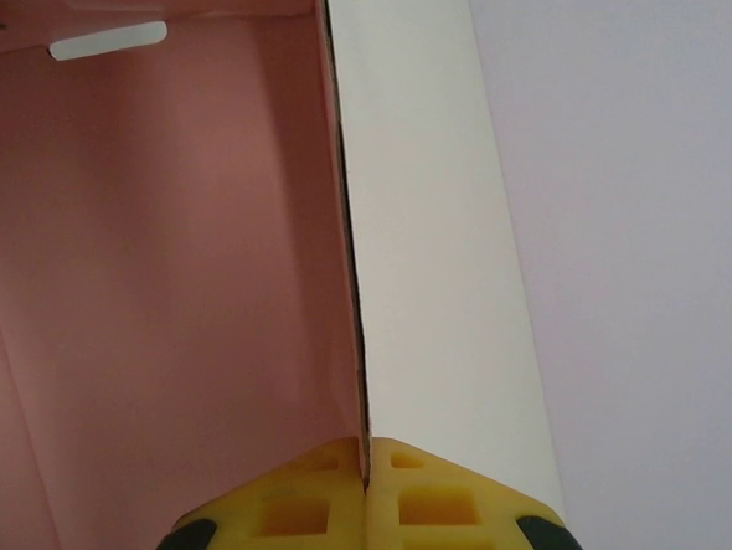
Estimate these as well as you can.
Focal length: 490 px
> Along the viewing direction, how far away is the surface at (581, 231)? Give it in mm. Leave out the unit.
447
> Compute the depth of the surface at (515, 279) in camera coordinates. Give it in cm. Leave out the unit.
50.6
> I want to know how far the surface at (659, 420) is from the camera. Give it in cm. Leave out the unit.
46.0
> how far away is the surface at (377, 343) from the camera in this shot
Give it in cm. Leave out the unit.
29.2
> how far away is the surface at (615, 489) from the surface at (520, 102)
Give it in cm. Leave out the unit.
40.7
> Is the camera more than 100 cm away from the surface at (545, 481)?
No
